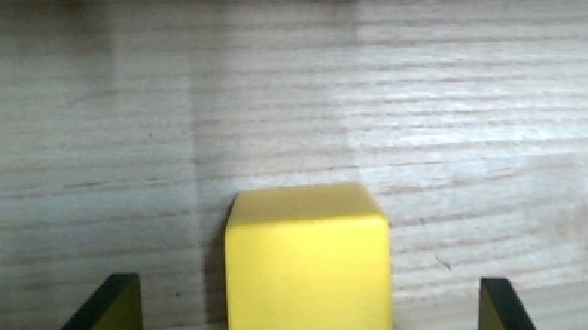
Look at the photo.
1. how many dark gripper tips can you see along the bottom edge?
There are two dark gripper tips.
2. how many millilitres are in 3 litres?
There are 3000 millilitres in 3 litres.
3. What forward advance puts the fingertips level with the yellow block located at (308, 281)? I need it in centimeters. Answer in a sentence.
In the pointing direction, the distance still to close between the jaws and the yellow block located at (308, 281) is 1.6 cm.
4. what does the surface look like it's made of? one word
Wood
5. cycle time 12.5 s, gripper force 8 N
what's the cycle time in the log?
12.5 s
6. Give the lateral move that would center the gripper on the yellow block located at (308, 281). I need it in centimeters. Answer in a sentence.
The lateral offset of the yellow block located at (308, 281) from the gripper fingertips is 0.3 cm left.
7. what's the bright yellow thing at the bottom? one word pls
Block
